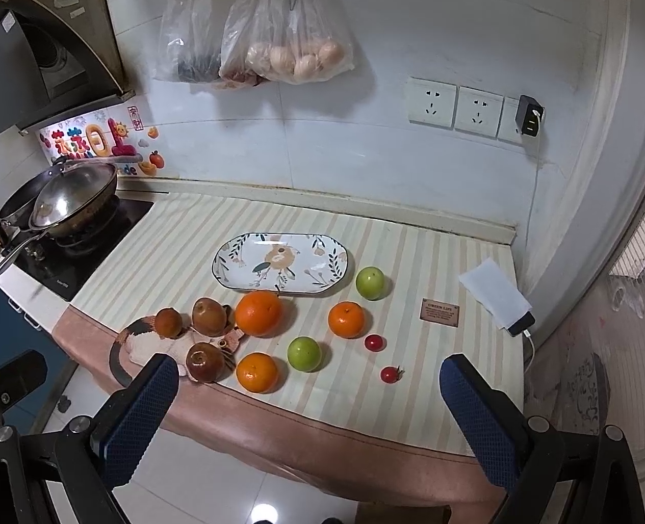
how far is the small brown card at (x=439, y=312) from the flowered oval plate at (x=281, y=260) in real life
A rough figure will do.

334 millimeters.

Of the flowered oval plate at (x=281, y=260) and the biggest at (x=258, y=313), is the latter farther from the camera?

No.

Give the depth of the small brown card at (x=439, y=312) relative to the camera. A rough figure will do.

553 millimeters.

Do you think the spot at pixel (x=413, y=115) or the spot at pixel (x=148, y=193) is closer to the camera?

The spot at pixel (x=413, y=115).

